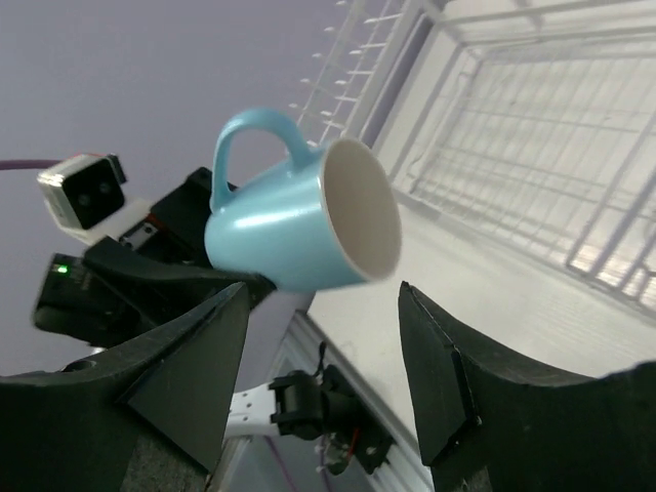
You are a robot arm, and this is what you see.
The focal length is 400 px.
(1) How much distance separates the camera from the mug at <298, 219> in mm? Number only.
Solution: 195
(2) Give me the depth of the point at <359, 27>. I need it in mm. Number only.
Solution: 781
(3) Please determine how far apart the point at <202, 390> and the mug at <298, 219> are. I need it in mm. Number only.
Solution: 108
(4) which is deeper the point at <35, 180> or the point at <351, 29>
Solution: point at <351, 29>
